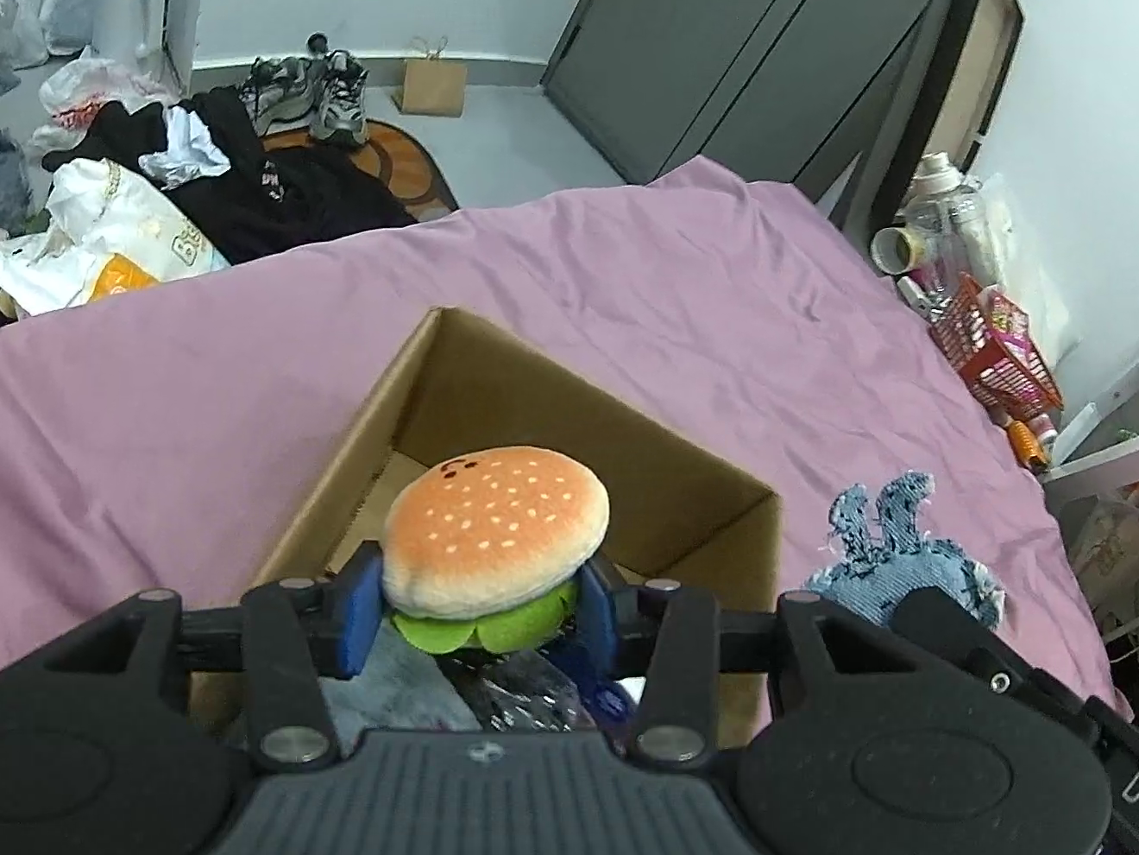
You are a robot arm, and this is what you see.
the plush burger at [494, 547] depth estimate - 123 mm
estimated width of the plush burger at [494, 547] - 45 mm
